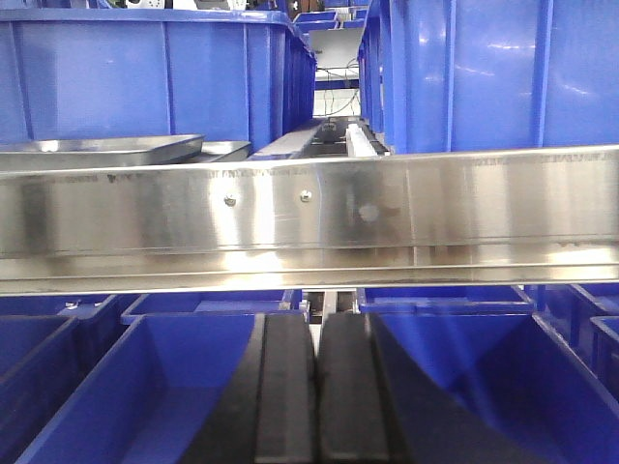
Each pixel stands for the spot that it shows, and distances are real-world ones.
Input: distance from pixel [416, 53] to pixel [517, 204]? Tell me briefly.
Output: I get 5.2 inches.
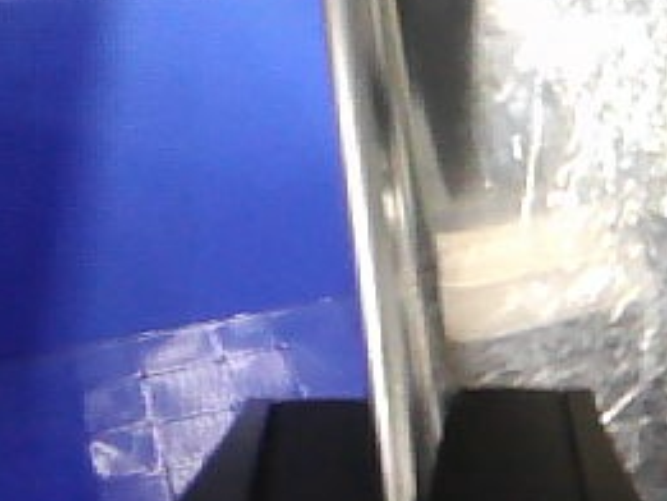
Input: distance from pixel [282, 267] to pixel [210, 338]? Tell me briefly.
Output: I get 1.8 inches.
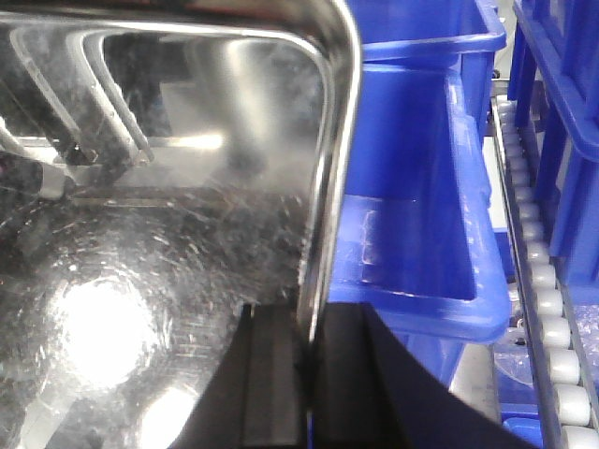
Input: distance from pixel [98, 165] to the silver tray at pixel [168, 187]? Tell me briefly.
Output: I get 1.5 inches.
